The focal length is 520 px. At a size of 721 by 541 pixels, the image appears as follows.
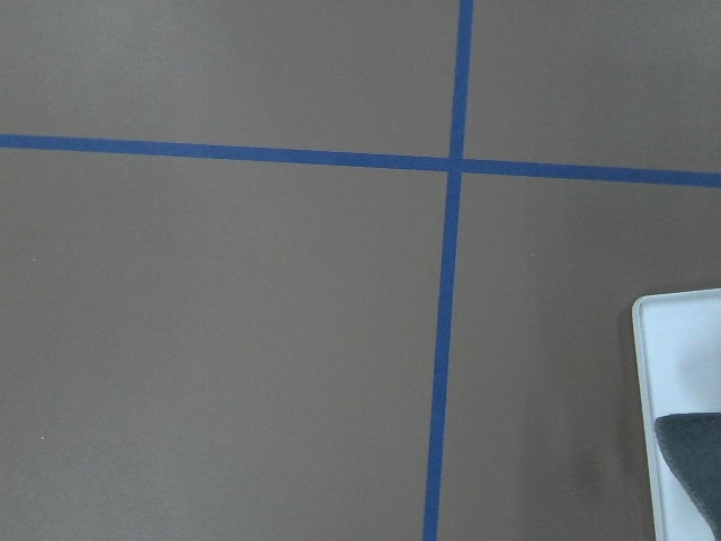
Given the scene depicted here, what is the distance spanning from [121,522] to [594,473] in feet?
1.100

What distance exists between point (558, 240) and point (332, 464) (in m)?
0.223

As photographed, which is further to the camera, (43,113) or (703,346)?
(43,113)

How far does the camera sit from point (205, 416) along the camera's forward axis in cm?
37.5

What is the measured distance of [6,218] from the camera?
390 millimetres

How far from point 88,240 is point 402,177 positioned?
235 mm

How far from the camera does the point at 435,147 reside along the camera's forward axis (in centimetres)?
37.4

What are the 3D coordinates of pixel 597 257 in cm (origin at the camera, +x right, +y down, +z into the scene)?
(16.5, -1.1, 36.5)

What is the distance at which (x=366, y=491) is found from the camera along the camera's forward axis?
1.204 feet

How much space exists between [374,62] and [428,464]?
11.36 inches

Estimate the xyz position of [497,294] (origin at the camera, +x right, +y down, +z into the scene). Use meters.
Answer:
(0.096, 0.015, 0.368)

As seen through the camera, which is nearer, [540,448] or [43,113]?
[540,448]

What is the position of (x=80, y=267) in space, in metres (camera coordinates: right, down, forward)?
(-0.206, -0.004, 0.385)

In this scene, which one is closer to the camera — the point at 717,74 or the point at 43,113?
the point at 717,74

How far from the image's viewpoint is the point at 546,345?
365 millimetres

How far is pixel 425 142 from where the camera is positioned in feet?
1.229

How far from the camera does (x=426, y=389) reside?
0.368 m

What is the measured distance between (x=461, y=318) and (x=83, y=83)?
0.328 m

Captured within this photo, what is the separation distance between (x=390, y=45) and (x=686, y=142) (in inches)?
8.62

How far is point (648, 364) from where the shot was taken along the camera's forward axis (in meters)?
0.360

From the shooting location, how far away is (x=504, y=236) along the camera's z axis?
14.53 inches
